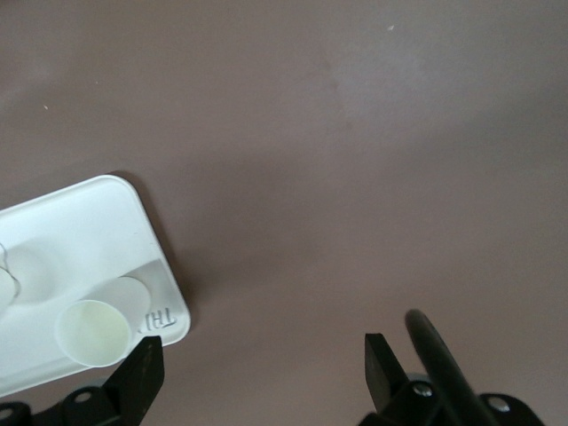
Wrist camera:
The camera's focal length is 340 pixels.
**Question:** How far forward, along the gripper's axis, is the cup at pixel x=98, y=326 from the tips of the jaws? No need to be exact.
**Answer:** 214 millimetres.

**Question:** If we only count the gripper's forward direction, how far is the tray at pixel x=74, y=239 from the fingertips? No need to be exact.
**Answer:** 246 millimetres.

**Question:** How much higher or lower than the tool line is the tray at pixel x=74, y=239, as seen by the wrist camera? No need to be exact.
**Answer:** 2 millimetres up.

**Question:** Does aligning the hand with the tray at pixel x=74, y=239 involve moving right?
**Answer:** No.

**Question:** Left of the end effector or right of it, where's the cup at pixel x=98, y=326?
**Answer:** Left.

